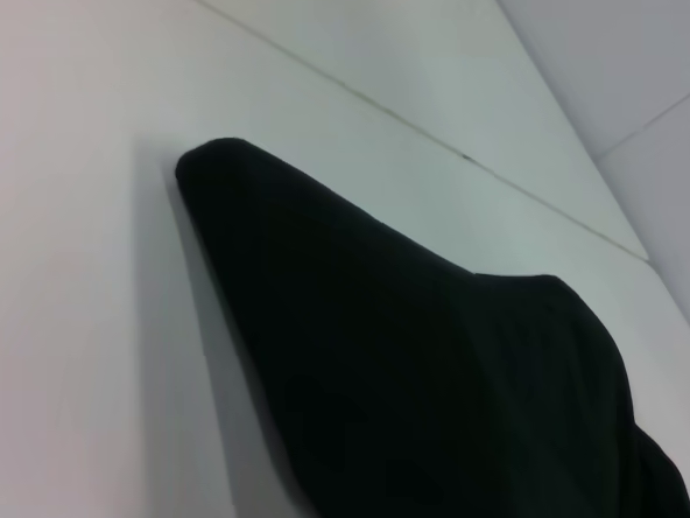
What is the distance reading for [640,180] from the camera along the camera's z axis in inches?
39.46

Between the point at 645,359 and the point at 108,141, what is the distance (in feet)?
1.826

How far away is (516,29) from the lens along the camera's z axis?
1176 mm

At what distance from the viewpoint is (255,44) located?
1.361 ft

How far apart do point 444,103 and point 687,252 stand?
1.588ft

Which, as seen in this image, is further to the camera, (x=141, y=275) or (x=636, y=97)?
(x=636, y=97)

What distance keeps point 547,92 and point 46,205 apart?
971 mm

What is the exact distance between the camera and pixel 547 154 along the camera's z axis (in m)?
0.843

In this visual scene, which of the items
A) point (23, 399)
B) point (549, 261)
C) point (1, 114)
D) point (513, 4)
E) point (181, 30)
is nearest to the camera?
point (23, 399)

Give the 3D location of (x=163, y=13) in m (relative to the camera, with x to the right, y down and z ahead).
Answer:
(-0.090, -0.122, 0.356)

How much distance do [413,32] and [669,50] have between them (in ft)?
1.645

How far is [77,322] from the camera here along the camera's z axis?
0.685ft

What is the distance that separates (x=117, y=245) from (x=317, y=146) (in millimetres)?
183

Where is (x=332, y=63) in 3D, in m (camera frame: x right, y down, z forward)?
(-0.008, -0.134, 0.491)

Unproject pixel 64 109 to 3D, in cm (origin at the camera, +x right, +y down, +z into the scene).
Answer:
(-10.2, -5.4, 25.9)

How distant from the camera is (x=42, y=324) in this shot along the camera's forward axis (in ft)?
0.653

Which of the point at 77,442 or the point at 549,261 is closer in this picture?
the point at 77,442

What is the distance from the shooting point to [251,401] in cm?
24.3

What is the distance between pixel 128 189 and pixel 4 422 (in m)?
0.108

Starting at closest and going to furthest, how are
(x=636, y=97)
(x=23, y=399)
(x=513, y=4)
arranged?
1. (x=23, y=399)
2. (x=636, y=97)
3. (x=513, y=4)

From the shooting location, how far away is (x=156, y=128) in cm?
29.5

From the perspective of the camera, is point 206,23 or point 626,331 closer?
point 206,23

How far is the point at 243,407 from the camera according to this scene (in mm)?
239
